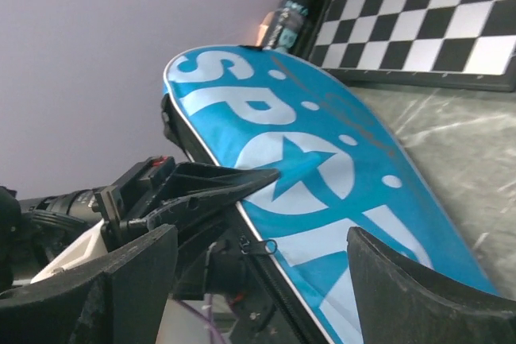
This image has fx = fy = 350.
the chessboard at (423, 43) side relative to gripper (left/right): right
fingertips to the bag at (262, 113): 0.202 meters
the chessboard at (423, 43) forward distance from tips along the tool axis: 0.279 meters
